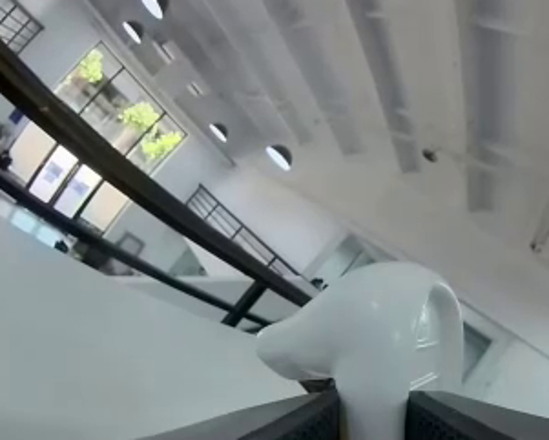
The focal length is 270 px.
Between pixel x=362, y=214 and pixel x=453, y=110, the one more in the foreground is pixel x=453, y=110.
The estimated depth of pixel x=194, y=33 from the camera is 7.10 metres.
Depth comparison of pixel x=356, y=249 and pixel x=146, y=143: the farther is pixel x=146, y=143.
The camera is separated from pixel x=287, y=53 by 5.98 metres.
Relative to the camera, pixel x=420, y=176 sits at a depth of 6.03 metres.
